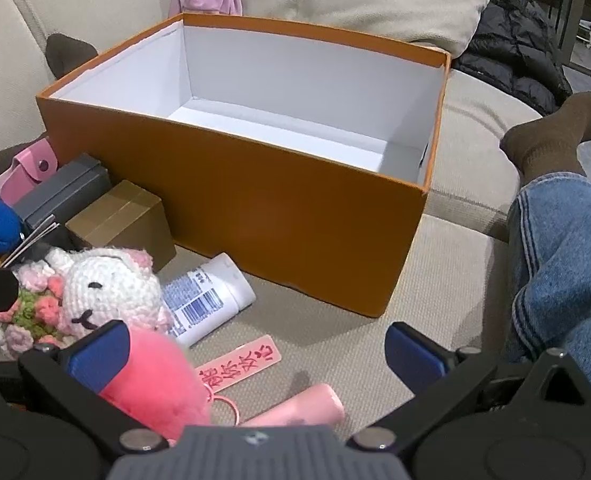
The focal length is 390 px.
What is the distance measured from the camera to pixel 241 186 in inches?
9.04

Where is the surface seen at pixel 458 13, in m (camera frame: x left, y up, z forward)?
(-0.245, 0.325, 0.476)

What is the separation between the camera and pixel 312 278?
0.268 meters

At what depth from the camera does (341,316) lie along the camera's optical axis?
0.923ft

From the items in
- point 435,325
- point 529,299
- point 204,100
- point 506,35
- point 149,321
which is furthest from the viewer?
point 506,35

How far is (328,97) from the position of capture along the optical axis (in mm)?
392

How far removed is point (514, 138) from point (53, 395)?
0.511 m

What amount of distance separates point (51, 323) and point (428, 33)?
54.9cm

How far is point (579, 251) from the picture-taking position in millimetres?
224

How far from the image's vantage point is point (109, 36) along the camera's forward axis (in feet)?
1.554

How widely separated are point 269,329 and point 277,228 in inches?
3.04

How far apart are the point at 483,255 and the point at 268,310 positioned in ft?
0.631

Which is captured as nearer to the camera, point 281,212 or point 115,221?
point 281,212

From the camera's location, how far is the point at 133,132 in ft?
0.777

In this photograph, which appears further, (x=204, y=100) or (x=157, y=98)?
(x=204, y=100)

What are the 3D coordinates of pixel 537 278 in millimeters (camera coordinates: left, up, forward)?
(-160, -26, 226)

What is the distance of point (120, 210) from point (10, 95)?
0.266m

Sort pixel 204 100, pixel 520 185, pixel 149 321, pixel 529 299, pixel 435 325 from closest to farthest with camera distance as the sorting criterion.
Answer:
pixel 529 299 < pixel 149 321 < pixel 435 325 < pixel 520 185 < pixel 204 100

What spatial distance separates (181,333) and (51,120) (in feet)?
0.668

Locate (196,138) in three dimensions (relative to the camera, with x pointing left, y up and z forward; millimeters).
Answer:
(56, 58, 217)

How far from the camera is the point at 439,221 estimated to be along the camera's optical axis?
0.350 m

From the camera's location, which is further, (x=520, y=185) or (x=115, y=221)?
(x=520, y=185)

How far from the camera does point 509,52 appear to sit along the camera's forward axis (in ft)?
1.731
